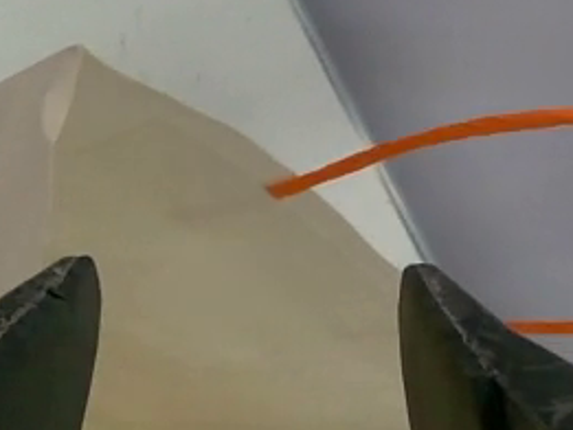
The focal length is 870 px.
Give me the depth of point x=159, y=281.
0.296 m

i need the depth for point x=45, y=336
0.118 m

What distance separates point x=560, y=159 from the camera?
0.671 m

